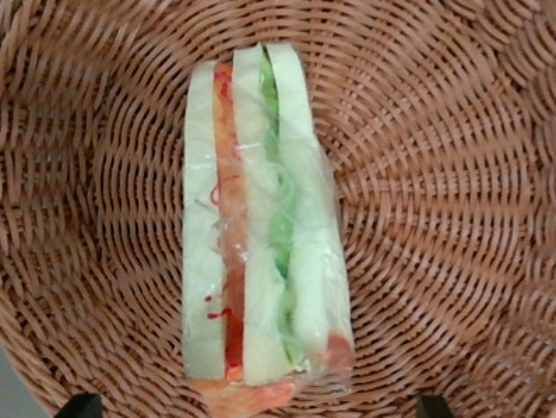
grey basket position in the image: no grey basket in this image
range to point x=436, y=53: 24.4 centimetres
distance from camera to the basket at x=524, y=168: 24.1 centimetres
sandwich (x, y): x=259, y=238
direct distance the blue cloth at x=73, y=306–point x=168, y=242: no blue cloth in this image
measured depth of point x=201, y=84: 22.6 centimetres
